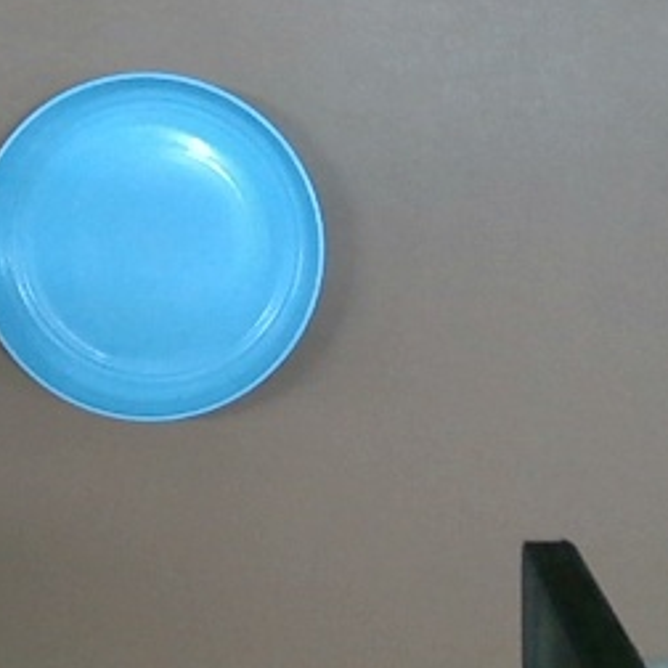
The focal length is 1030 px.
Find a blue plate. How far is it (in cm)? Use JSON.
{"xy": [147, 245], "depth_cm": 59.4}
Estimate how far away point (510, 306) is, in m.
0.601
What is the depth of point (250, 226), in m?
0.593
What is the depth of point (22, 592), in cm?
61.6
